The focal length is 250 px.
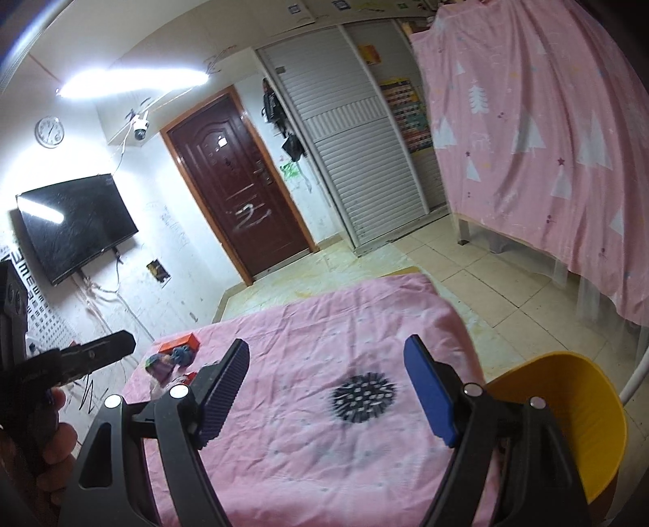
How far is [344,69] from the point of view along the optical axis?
1.46m

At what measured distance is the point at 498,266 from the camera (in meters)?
1.24

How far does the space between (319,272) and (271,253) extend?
0.73m

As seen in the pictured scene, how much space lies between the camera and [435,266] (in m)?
1.55

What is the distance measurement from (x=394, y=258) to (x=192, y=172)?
7.066 feet

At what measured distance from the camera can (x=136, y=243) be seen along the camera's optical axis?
4.876ft

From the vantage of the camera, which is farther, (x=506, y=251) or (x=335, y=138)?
(x=335, y=138)

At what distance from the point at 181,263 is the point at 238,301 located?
0.73 meters

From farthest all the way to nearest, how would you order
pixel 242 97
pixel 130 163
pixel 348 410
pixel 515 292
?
pixel 242 97 → pixel 130 163 → pixel 515 292 → pixel 348 410

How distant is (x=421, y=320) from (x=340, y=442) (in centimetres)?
12.9

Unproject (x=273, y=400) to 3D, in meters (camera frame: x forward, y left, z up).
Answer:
(0.216, 0.050, -0.118)

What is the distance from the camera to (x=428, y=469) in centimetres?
10.7

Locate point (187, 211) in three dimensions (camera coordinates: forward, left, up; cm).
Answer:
(226.6, 145.9, 69.0)

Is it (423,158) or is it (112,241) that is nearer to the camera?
(112,241)

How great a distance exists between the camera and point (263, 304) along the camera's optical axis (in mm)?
2179

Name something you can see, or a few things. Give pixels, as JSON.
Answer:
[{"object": "yellow bin", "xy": [568, 413]}]

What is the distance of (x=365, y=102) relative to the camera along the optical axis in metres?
1.61

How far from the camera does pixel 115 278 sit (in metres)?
1.15
